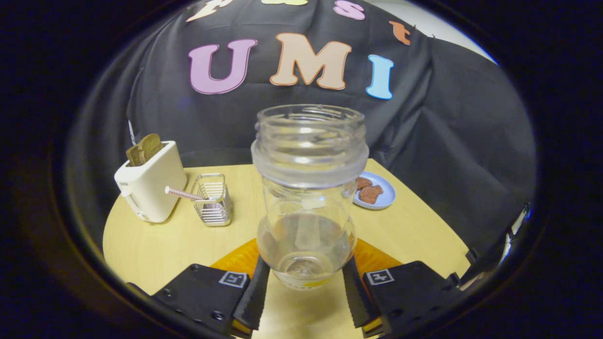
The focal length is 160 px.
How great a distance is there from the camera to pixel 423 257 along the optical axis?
24.6 cm

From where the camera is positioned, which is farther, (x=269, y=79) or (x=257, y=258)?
(x=269, y=79)

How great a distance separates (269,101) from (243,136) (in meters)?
0.199

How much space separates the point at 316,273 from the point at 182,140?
0.753m

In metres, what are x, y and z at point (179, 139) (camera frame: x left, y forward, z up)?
(0.542, 0.548, 0.159)

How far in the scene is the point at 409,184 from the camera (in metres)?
0.921

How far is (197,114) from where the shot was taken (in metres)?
0.526

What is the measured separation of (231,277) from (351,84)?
0.814m

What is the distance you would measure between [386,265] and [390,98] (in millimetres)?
915

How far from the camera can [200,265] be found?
0.067 m

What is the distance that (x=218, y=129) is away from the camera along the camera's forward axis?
23.39 inches

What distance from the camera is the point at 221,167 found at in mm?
553

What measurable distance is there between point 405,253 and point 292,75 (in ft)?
2.566

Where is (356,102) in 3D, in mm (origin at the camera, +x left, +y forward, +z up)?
(-264, 678, 377)

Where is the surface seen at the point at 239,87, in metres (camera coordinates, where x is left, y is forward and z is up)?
(0.247, 0.524, 0.372)

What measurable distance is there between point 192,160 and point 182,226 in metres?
0.448

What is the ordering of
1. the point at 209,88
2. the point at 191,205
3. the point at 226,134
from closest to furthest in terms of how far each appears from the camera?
the point at 191,205, the point at 209,88, the point at 226,134

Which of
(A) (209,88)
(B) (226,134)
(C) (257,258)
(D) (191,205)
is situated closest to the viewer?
(C) (257,258)

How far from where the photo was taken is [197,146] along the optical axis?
602 millimetres

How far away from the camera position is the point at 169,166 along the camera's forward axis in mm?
309

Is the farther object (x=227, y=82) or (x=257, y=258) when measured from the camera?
(x=227, y=82)

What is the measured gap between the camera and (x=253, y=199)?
418 millimetres

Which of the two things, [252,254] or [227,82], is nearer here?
[252,254]
